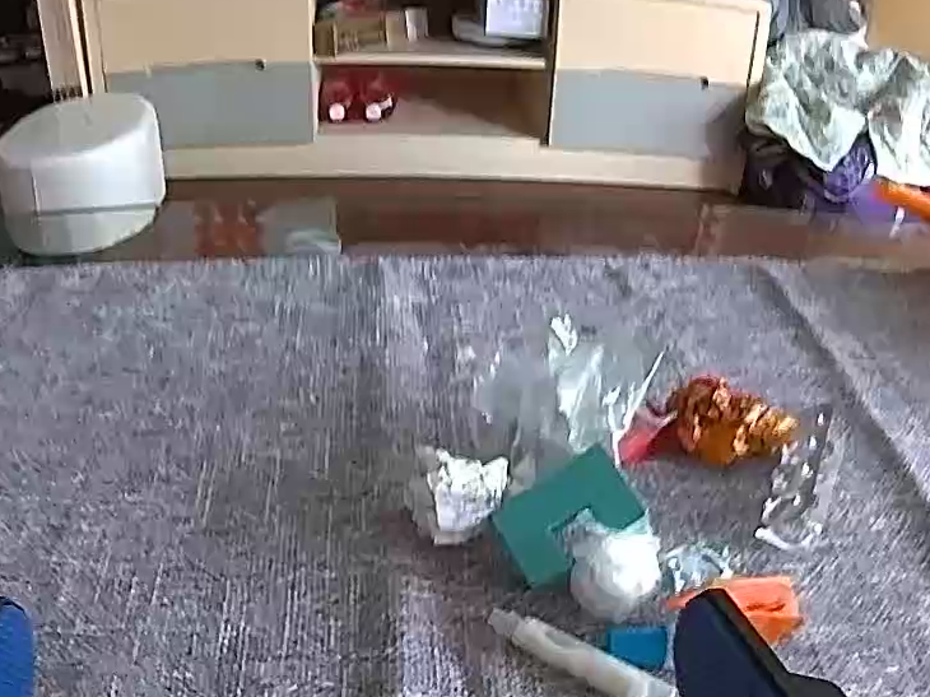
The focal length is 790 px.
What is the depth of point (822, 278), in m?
0.561
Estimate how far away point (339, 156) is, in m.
1.677
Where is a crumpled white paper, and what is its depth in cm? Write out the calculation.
Location: (456, 491)
Opposite edges: (408, 493), (498, 505)
Size in the image = √((498 − 408)² + (505 − 493)²) = 91 px
True size ≈ 4.0 cm
Distance = focal length × true size / size in the image = 790 × 4.0 / 91 = 34.7 cm
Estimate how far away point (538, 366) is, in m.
0.404
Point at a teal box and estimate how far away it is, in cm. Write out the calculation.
Location: (567, 512)
Opposite edges: (507, 560), (626, 478)
Size in the image = √((626 − 507)² + (560 − 478)²) = 145 px
True size ≈ 6.2 cm
Distance = focal length × true size / size in the image = 790 × 6.2 / 145 = 33.8 cm
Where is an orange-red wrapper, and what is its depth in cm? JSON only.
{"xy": [730, 427], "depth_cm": 38.0}
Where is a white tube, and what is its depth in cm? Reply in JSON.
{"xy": [577, 663], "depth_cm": 30.2}
